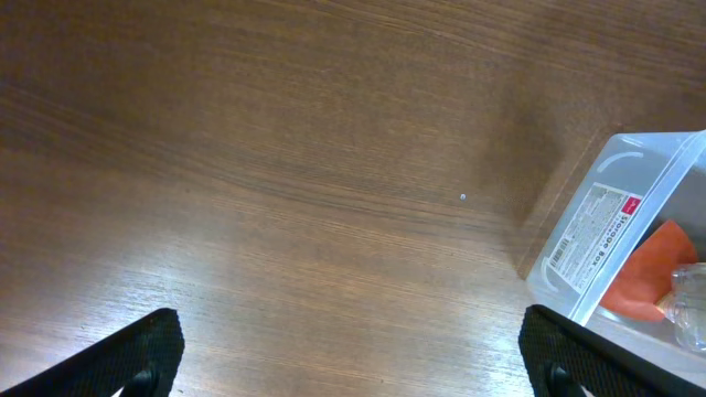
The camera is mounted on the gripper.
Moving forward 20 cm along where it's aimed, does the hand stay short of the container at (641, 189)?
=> No.
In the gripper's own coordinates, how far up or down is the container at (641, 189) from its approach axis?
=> Down: 2.9 cm.
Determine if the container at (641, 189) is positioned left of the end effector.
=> No.
